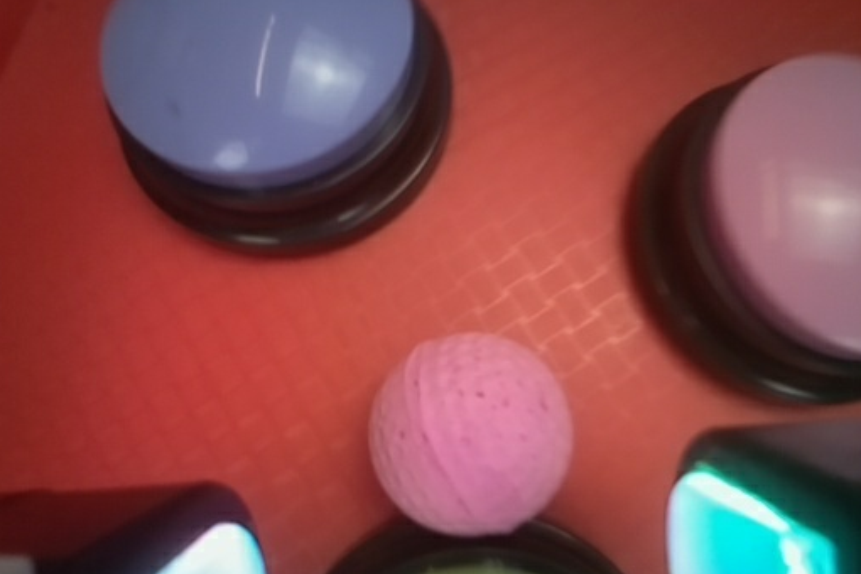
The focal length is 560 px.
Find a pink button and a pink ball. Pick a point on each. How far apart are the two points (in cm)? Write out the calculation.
Pink button: at (853, 208), depth ≈ 11.1 cm
Pink ball: at (470, 433), depth ≈ 10.0 cm
Difference in the image plane ≈ 9.0 cm
Depth difference = 11.1 - 10.0 = 1.1 cm
Distance = sqrt(difference in the image plane^2 + depth difference^2) = sqrt(9.0^2 + 1.1^2) = 9.1 cm
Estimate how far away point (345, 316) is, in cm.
13.6
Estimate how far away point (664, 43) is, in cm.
15.5
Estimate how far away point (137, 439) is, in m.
0.129
